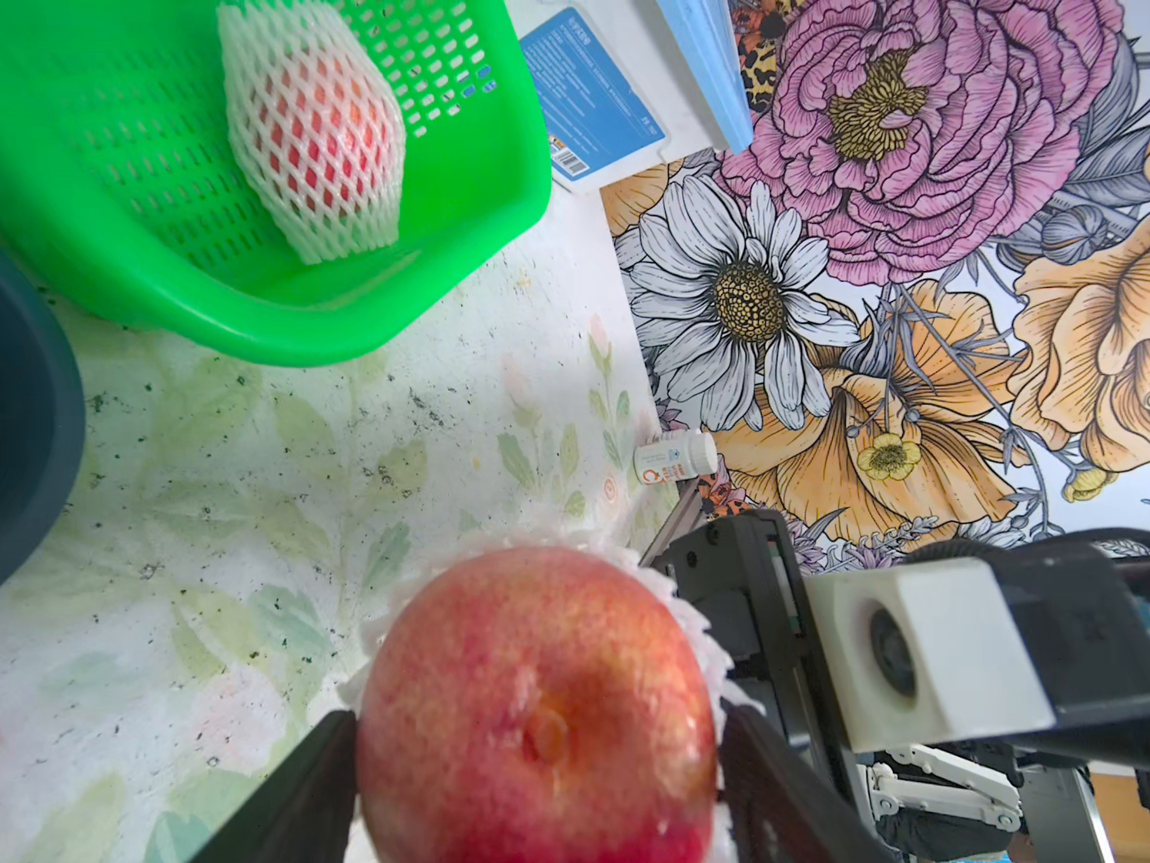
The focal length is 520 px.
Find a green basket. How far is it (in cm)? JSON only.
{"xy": [181, 261], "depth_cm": 12.0}
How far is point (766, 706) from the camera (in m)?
0.162
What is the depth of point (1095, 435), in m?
0.552
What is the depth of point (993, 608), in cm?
10.6
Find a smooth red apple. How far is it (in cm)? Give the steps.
Location: (540, 745)
Edges: (358, 735), (713, 735)
Apparent span = 713 - 358 = 355 px
True span ~ 5.7 cm
Distance = focal length * true span / apparent span = 520 * 5.7 / 355 = 8.3 cm
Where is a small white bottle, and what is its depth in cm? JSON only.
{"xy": [679, 456], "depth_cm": 55.2}
